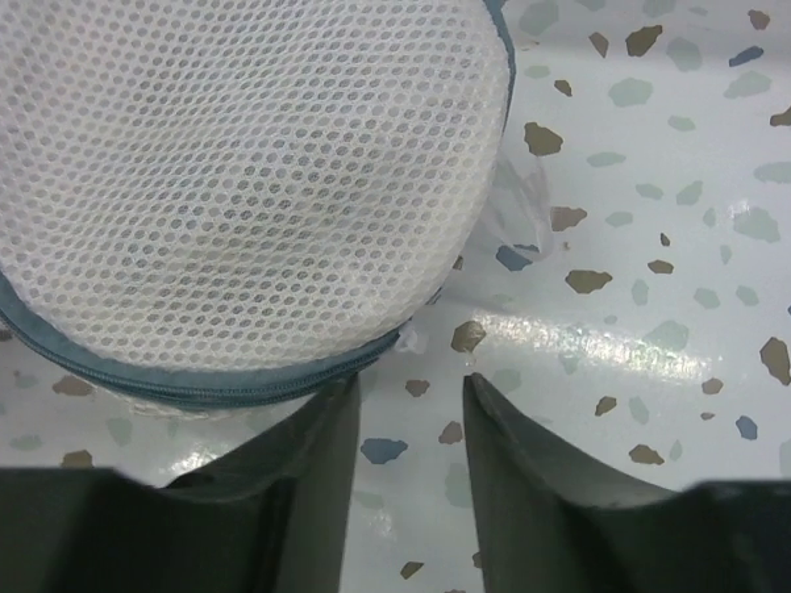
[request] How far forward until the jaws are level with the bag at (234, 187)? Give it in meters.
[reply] Roughly 0.032 m ahead of the tips.
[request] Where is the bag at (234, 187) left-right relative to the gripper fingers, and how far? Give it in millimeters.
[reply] 45 mm left.
